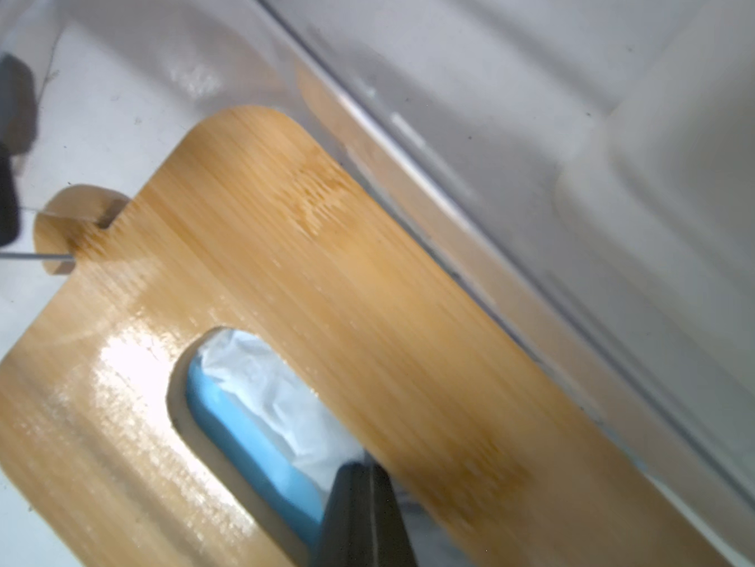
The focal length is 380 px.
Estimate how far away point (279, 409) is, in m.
0.089
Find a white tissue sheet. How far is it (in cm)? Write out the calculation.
Pixel: (243, 365)
Opposite edges: (212, 334), (339, 467)
Size in pixels = sqrt((339 - 212)^2 + (467 - 334)^2) = 184 px
Real size ≈ 4.2 cm
Depth = focal length * real size / size in pixels = 380 * 4.2 / 184 = 8.7 cm
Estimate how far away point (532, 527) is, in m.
0.079
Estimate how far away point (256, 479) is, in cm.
9.1
